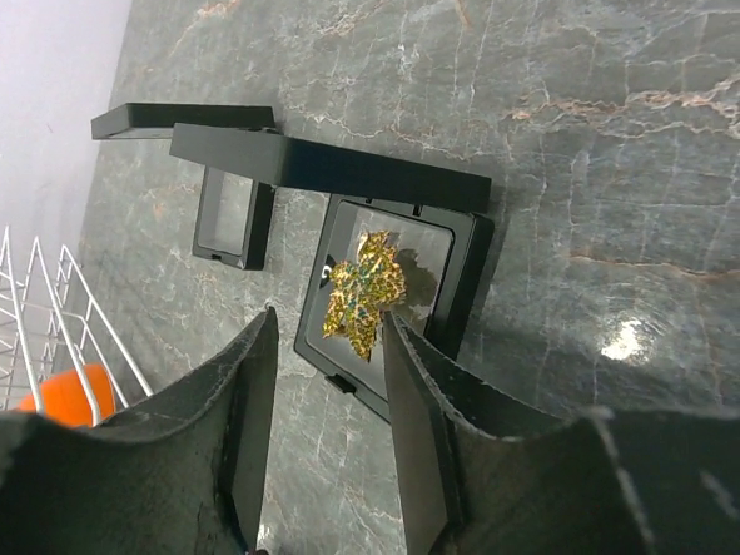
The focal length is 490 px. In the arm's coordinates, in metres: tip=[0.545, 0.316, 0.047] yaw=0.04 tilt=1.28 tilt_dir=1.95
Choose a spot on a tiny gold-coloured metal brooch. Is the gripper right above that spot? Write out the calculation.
Tiny gold-coloured metal brooch: pixel (368, 285)
Spot straight below the gripper: (354, 326)
Offset right in the image ~ 0.006 m
Offset up in the image ~ 0.012 m
Image right, in the arm's axes = (cos(yaw), sin(yaw)) = (cos(0.04), sin(0.04)) = (0.999, 0.040)
Image up, in the arm's axes = (-sin(yaw), cos(yaw)) = (-0.040, 0.999)
Move = offset right * image right + offset up * image up = 0.006 * (0.999, 0.040) + 0.012 * (-0.040, 0.999) = (0.006, 0.012) m
Goal = tip + move = (0.545, 0.316) + (0.006, 0.012) = (0.551, 0.328) m
Length of the move = sqrt(0.006**2 + 0.012**2) = 0.013 m
Lined up (within 0.02 m)? 0.013 < 0.02, so yes
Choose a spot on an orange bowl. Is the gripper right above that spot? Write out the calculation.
Orange bowl: pixel (65, 399)
Spot straight below the gripper: (354, 326)
Offset right in the image ~ -0.265 m
Offset up in the image ~ -0.025 m
Image right, in the arm's axes = (cos(yaw), sin(yaw)) = (cos(0.04), sin(0.04)) = (0.999, 0.040)
Image up, in the arm's axes = (-sin(yaw), cos(yaw)) = (-0.040, 0.999)
Move = offset right * image right + offset up * image up = -0.265 * (0.999, 0.040) + (-0.025) * (-0.040, 0.999) = (-0.264, -0.036) m
Goal = tip + move = (0.545, 0.316) + (-0.264, -0.036) = (0.281, 0.280) m
Length of the move = sqrt((-0.264)**2 + (-0.036)**2) = 0.266 m
Lined up (within 0.02 m)? 0.266 >= 0.02, so no
